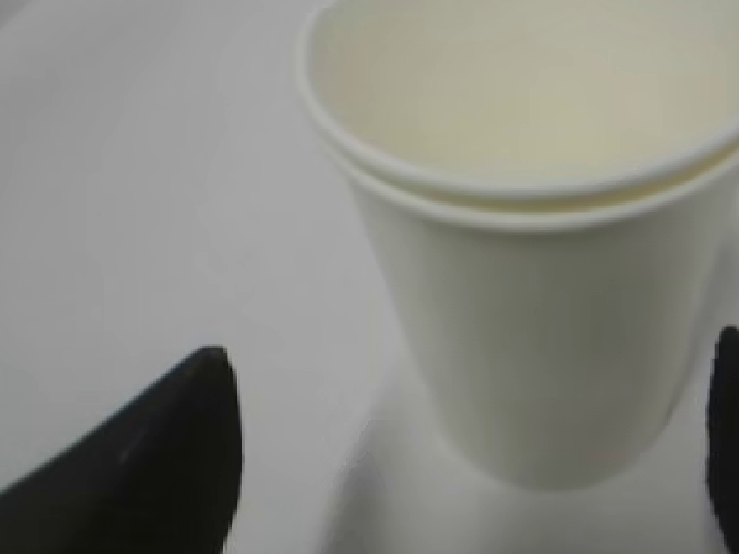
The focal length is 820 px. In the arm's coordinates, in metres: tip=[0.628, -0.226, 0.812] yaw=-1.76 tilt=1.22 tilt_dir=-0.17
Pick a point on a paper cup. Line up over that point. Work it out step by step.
Paper cup: pixel (545, 207)
Spot straight below the gripper: (474, 392)
Offset right in the image ≈ 0.010 m
Offset up in the image ≈ 0.005 m
Image right, in the arm's axes = (cos(yaw), sin(yaw)) = (cos(-1.76), sin(-1.76)) = (-0.188, -0.982)
Image up, in the arm's axes = (-sin(yaw), cos(yaw)) = (0.982, -0.188)
Move = offset right * image right + offset up * image up = 0.010 * (-0.188, -0.982) + 0.005 * (0.982, -0.188) = (0.003, -0.011) m
New position = tip + move = (0.628, -0.226) + (0.003, -0.011) = (0.631, -0.237) m
Distance to move = sqrt(0.003^2 + (-0.011)^2) = 0.011 m
Lined up before the move (within 0.02 m)? 0.011 < 0.02, so yes
